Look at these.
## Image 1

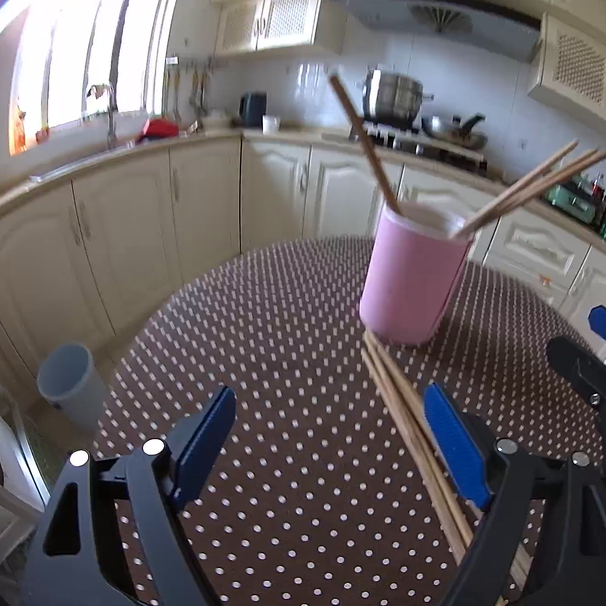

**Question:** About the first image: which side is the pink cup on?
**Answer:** right

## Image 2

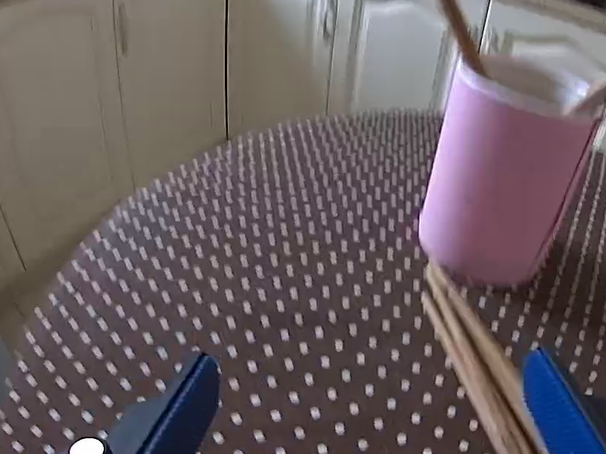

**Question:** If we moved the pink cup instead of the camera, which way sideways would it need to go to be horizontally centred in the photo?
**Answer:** left

